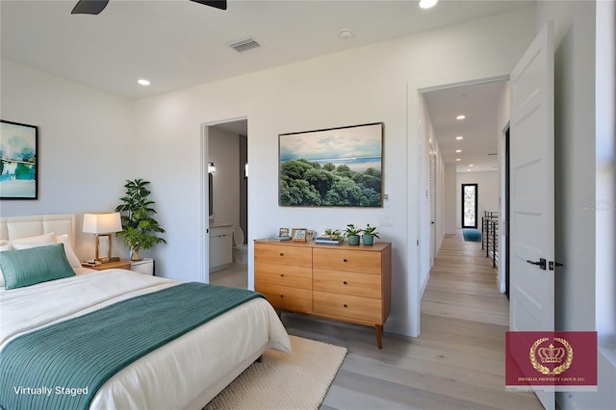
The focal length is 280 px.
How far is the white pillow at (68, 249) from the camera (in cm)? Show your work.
Opposite edges: (61, 234), (75, 268)
Real size ≈ 39.8 cm
Apparent size = √((75 − 61)² + (268 − 234)²) = 37 px
Distance from the camera = focal length × real size / apparent size = 280 × 39.8 / 37 = 301.2 cm
